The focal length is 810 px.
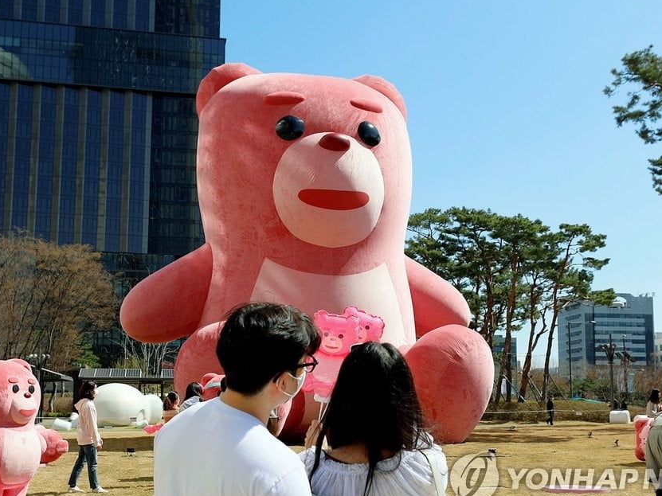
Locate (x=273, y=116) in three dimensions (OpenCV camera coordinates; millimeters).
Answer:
(-642, -1472, 9075)

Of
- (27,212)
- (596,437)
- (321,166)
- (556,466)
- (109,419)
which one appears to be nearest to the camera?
(321,166)

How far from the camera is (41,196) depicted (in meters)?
68.5

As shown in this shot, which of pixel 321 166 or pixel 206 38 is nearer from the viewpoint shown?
pixel 321 166

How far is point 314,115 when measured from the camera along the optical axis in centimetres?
902

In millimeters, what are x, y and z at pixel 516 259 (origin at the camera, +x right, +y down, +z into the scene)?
(6818, 409, 29632)

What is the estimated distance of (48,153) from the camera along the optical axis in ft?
229

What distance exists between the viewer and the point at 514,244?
29.3 m

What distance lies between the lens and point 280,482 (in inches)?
68.9

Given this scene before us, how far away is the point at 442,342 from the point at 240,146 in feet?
10.3

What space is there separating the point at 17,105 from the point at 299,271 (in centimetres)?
6729

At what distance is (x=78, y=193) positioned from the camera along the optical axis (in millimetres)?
69522

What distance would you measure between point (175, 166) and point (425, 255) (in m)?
47.0

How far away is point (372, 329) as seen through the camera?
7338 millimetres

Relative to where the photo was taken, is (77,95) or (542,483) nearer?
(542,483)

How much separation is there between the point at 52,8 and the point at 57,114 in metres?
11.0

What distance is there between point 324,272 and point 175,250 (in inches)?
2519

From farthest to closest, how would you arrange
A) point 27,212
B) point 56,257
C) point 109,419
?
point 27,212 > point 56,257 > point 109,419

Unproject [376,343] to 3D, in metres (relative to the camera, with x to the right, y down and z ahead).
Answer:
(0.14, 0.30, 2.53)

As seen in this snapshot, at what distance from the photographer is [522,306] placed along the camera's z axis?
1244 inches

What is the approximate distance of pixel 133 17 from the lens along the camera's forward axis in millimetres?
75513

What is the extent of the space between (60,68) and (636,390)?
53023mm
